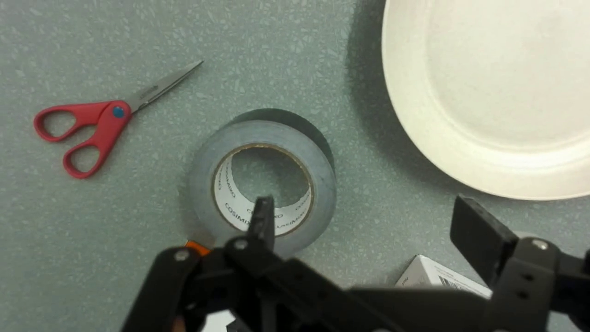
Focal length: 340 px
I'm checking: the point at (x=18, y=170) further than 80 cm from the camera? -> no
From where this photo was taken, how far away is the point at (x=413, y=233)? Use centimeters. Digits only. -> 32.4
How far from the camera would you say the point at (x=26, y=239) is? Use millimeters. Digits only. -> 364
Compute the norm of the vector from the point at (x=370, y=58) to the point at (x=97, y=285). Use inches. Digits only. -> 14.7
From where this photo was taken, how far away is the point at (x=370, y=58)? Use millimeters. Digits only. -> 274
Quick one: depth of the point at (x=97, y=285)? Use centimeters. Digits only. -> 37.8
